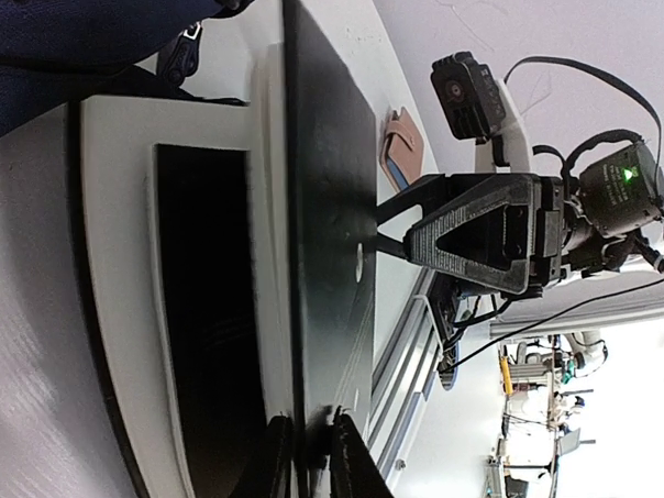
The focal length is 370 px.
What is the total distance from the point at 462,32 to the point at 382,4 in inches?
5.37

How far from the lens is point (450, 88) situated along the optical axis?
0.699 ft

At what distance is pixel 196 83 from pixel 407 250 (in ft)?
0.50

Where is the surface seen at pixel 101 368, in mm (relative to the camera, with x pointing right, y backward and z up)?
(-97, -133, -52)

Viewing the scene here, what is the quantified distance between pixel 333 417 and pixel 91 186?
0.446 feet

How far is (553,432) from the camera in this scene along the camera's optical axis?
85.94 inches

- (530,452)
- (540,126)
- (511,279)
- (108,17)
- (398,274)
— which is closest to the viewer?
(108,17)

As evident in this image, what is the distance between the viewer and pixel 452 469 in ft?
1.51

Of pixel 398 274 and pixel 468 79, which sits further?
pixel 398 274

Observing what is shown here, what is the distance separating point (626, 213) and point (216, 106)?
0.890 feet

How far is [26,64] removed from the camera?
6.9cm

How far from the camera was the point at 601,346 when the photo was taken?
158.3 cm

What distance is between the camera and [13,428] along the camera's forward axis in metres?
0.09

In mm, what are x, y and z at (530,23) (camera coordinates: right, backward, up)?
(305, -441, 336)

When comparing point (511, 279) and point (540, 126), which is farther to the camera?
point (540, 126)

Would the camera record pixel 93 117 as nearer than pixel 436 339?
Yes

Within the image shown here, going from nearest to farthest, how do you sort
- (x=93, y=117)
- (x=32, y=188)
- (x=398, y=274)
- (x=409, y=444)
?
(x=32, y=188)
(x=93, y=117)
(x=409, y=444)
(x=398, y=274)

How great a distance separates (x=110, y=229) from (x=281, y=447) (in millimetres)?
126

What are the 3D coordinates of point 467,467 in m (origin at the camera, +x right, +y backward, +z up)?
(0.230, -0.528, -0.366)

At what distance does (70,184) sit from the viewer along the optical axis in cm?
13.1

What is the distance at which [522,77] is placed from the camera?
0.49 metres

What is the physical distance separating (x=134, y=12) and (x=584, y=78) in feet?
1.98

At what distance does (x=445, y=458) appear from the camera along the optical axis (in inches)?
17.23
